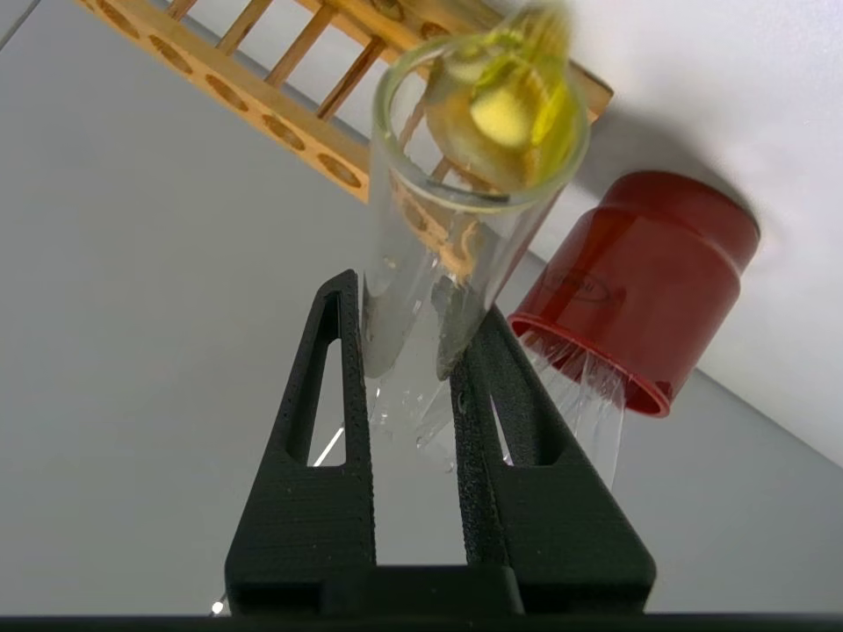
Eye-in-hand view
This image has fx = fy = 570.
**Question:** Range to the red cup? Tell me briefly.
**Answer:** Roughly 23.4 centimeters from the viewpoint.

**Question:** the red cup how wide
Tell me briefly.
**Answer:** Somewhere near 7.5 centimeters.

